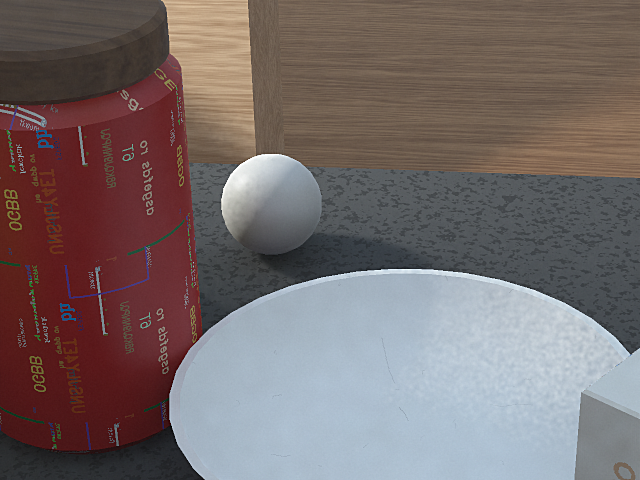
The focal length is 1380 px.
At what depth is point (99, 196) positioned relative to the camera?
372mm

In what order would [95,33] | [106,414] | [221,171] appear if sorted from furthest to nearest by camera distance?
[221,171]
[106,414]
[95,33]

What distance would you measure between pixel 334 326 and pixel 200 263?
8.8 centimetres

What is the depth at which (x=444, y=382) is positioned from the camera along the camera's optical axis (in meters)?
0.438

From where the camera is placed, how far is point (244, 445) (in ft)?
1.328

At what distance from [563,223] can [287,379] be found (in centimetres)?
15.6

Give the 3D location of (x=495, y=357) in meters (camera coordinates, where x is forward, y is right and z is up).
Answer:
(0.439, 0.056, -0.037)

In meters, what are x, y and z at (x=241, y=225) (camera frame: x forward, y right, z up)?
(0.504, -0.029, 0.005)

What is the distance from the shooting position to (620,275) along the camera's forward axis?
1.647 ft

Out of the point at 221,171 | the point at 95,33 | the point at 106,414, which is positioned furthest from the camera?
the point at 221,171

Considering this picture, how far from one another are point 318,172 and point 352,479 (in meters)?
0.210

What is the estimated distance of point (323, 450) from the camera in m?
0.410

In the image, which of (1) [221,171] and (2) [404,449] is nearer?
(2) [404,449]

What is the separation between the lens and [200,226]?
0.544 m

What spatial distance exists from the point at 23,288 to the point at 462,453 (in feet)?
0.445

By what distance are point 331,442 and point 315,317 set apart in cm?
4.9

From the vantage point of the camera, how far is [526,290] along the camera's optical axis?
0.442 m

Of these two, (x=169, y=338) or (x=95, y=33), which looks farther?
(x=169, y=338)

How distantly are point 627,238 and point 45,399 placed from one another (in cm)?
23.7

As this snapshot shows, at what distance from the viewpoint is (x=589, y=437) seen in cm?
31.8

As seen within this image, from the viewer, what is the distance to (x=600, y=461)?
318 millimetres

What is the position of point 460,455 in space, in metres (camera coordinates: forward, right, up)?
(0.406, 0.041, -0.063)
